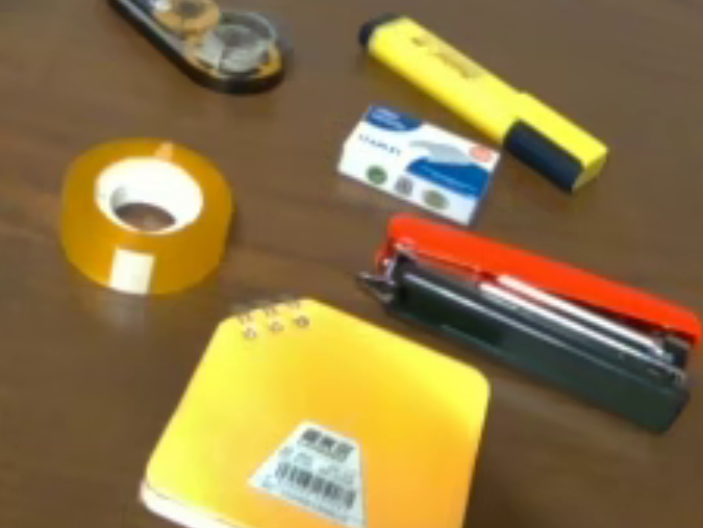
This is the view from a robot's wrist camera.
Which has the larger depth value, the spot at (223, 10) or the spot at (682, 382)?
Answer:
spot at (223, 10)
Which has the larger depth value, the spot at (463, 463) or the spot at (51, 70)?
Answer:
spot at (51, 70)
Which has the larger depth value, the spot at (4, 517) or the spot at (98, 257)?
Answer:
spot at (98, 257)
How far away does the spot at (326, 170) sit from the point where this was shot, in centimeters? Number only.
Answer:
38.2
